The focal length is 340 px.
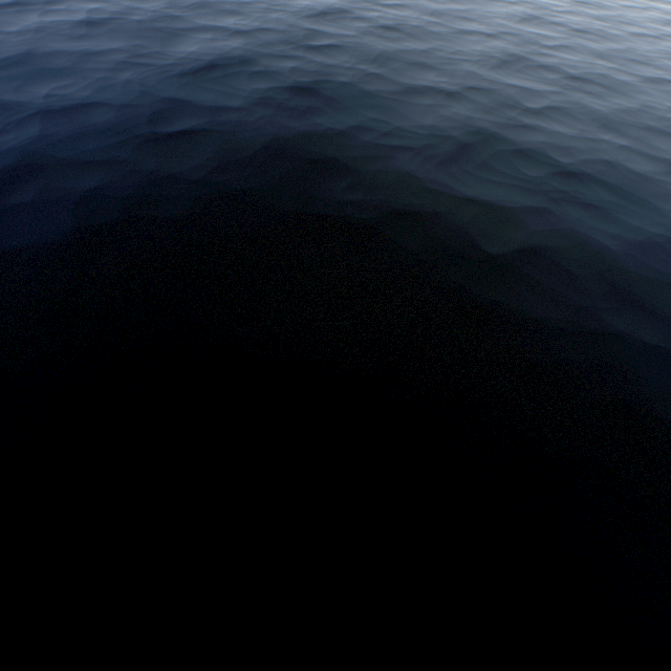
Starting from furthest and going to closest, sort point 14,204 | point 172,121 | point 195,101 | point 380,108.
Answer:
point 380,108
point 195,101
point 172,121
point 14,204

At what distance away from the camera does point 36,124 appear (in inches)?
738

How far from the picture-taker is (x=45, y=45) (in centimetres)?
2475

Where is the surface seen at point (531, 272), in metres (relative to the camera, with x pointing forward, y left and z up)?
(15.91, -9.27, 3.01)

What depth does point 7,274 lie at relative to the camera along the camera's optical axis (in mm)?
12797

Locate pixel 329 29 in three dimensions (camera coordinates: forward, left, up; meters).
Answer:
(33.59, 0.58, 30.60)

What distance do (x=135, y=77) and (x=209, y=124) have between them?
8236 millimetres

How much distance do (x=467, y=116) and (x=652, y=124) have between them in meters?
17.0

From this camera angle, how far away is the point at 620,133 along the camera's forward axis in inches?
1033

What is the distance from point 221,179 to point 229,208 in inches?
95.9

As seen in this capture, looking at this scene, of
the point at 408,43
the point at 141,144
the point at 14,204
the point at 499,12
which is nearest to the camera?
the point at 14,204

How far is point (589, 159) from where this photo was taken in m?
23.1

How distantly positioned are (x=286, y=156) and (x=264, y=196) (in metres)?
4.10

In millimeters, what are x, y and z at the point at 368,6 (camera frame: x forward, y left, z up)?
(39969, -3934, 39157)

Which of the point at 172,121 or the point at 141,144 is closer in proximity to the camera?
the point at 141,144

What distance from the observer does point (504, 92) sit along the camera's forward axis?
2858 centimetres

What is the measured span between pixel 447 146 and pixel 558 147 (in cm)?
851

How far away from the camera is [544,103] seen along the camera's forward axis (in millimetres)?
28188

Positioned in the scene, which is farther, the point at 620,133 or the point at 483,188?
the point at 620,133

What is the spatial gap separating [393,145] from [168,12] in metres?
28.7

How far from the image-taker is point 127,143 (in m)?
18.6

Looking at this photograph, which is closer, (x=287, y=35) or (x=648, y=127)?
(x=648, y=127)

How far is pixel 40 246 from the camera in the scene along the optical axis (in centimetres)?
1370
